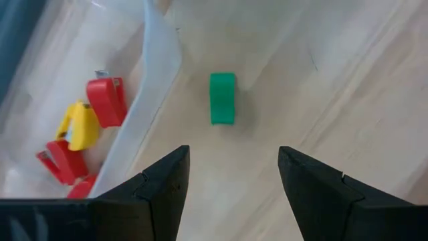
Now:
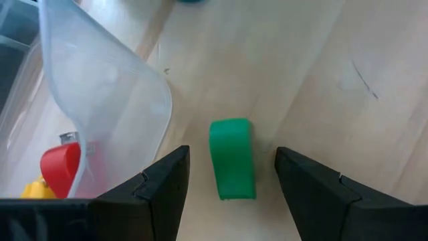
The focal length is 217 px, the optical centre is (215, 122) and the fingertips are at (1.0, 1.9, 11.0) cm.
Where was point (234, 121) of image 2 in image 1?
[227, 75]
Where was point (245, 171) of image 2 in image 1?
[229, 107]
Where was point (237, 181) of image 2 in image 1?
[225, 112]
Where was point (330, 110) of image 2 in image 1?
[289, 75]
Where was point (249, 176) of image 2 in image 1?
[232, 111]
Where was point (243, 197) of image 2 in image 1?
[226, 123]
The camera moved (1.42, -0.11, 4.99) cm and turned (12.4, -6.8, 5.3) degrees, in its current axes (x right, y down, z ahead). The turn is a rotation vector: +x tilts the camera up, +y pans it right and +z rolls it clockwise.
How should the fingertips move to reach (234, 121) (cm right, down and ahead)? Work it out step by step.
Match in image 1: (227, 75)
Lens distortion: small
Corrected for the turn = (227, 75) rotated by (-12.4, 6.8, -5.3) degrees = (250, 120)
Shift in x = 250 − 234 = 16 px
Pixels from centre = 250 − 215 = 35 px
Depth = (focal length × move right − pixels from centre × move ahead) ÷ shift = (217 × 1.42 − 35 × 4.99) ÷ 16 = (308.14 − 174.65) ÷ 16 = 133.49 ÷ 16 = 8.3 cm
Right of the camera = (x − centre x) × depth ÷ focal length = (234 − 215) × 8.3 ÷ 217 = 0.7 cm
Down from the camera = (y − centre y) × depth ÷ focal length = (121 − 122) × 8.3 ÷ 217 = 0.0 cm
Offset = (right, down, depth) − fingertips = (0.7, 0.0, 8.3) − (1.0, 1.9, 11.0) = (-0.3, -1.9, -2.7) cm
Between the fingers? no
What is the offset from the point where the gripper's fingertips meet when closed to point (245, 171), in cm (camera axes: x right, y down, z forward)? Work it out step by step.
Match in image 1: (229, 107)
Lens distortion: small
Corrected for the turn = (229, 107) rotated by (-12.4, 6.8, -5.3) degrees = (256, 152)
Shift in y = 152 − 171 = -19 px
Pixels from centre = 152 − 122 = 30 px
Depth = (focal length × move down − pixels from centre × move ahead) ÷ shift = (217 × (-0.11) − 30 × 4.99) ÷ (-19) = (-23.87 − 149.7) ÷ (-19) = -173.57 ÷ (-19) = 9.1 cm
Right of the camera = (x − centre x) × depth ÷ focal length = (245 − 215) × 9.1 ÷ 217 = 1.3 cm
Down from the camera = (y − centre y) × depth ÷ focal length = (171 − 122) × 9.1 ÷ 217 = 2.1 cm
Offset = (right, down, depth) − fingertips = (1.3, 2.1, 9.1) − (1.0, 1.9, 11.0) = (0.3, 0.2, -1.9) cm
Between the fingers? yes
